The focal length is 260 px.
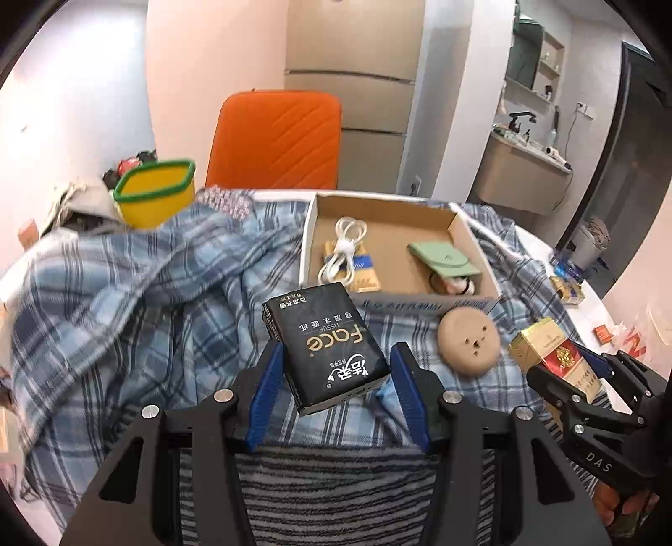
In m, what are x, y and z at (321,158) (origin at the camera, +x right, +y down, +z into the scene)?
(-0.032, -0.288, 0.565)

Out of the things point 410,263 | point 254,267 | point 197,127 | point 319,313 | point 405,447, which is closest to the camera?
point 319,313

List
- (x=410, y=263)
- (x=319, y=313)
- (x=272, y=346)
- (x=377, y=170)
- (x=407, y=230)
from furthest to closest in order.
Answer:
(x=377, y=170), (x=407, y=230), (x=410, y=263), (x=319, y=313), (x=272, y=346)

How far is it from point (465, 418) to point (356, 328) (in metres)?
0.08

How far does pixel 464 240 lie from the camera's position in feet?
1.18

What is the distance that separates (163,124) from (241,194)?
143.6 cm

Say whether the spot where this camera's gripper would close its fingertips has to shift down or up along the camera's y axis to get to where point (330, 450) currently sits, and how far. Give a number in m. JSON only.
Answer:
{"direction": "down", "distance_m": 0.085}

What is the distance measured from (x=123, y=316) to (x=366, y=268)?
252 mm

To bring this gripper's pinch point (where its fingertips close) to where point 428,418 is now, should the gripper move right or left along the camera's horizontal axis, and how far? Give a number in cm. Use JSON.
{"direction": "right", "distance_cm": 2.9}

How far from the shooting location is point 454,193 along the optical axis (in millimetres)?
1257

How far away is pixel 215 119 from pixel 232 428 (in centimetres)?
167.3

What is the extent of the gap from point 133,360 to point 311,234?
263 mm

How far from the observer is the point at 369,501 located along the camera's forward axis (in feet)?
0.39

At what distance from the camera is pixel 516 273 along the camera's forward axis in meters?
0.33

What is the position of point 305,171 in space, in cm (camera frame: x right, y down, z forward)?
(-7.3, -26.7, 59.2)

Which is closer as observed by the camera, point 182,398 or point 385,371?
point 385,371

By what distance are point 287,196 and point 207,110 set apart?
4.243ft

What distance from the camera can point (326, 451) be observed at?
0.15 metres

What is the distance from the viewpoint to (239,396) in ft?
0.25

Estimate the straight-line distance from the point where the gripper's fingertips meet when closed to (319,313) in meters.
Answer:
0.02

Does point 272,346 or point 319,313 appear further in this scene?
point 319,313

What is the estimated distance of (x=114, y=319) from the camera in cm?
12.0

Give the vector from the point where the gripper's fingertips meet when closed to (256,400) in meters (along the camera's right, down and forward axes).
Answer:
(-0.025, 0.004, -0.056)

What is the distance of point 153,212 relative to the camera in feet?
0.99

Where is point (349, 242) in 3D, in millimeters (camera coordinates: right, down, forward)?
(17, -45, 304)

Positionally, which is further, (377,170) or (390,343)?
(377,170)

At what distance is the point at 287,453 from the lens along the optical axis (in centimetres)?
15.1
